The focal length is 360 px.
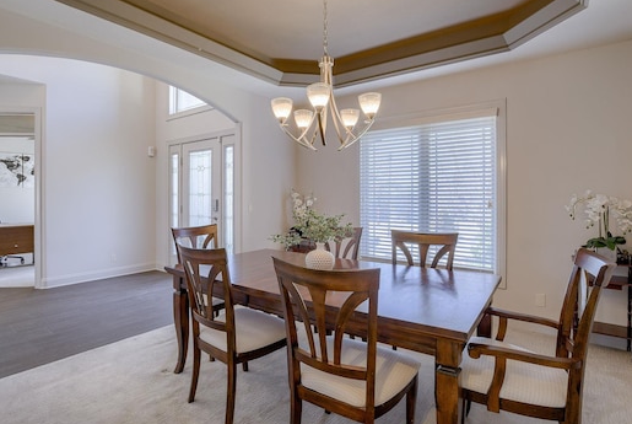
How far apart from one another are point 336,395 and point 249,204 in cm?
316

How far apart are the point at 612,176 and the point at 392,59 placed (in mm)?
2220

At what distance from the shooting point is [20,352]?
280 centimetres

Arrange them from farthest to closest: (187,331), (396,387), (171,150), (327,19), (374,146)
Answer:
(171,150) → (374,146) → (327,19) → (187,331) → (396,387)

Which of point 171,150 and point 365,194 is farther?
point 171,150

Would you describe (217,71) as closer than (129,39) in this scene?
No

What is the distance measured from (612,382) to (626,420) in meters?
0.51

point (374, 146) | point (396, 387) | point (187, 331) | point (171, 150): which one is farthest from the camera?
point (171, 150)

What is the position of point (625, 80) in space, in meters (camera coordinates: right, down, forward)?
(2.50, -1.07, 3.10)

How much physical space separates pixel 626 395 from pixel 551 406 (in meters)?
1.40

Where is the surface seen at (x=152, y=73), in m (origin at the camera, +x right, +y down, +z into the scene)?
(-1.55, -1.31, 3.29)

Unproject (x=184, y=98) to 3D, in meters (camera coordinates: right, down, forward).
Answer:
(-2.16, -1.84, 5.72)

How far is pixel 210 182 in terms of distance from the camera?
5416 millimetres

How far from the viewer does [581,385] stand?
149 cm

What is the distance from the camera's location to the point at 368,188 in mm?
4459

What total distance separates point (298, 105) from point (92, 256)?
3785 millimetres

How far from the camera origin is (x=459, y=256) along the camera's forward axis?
390 cm

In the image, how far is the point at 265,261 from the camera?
2789mm

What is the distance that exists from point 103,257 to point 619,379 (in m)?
6.04

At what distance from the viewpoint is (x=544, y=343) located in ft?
10.6

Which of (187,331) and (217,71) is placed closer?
(187,331)

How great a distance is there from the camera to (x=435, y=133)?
13.1ft

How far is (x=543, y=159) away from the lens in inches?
136
